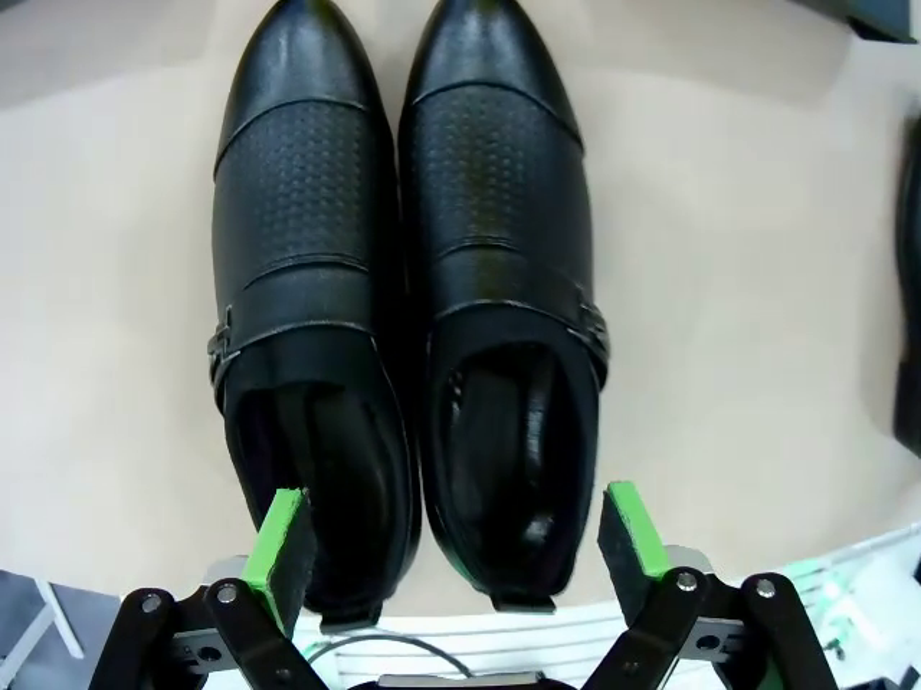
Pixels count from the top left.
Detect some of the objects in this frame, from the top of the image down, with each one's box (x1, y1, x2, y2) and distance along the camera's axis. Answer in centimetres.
1. black leather shoe: [400, 0, 609, 610], 18.4 cm
2. black leather shoe: [209, 0, 420, 628], 16.9 cm

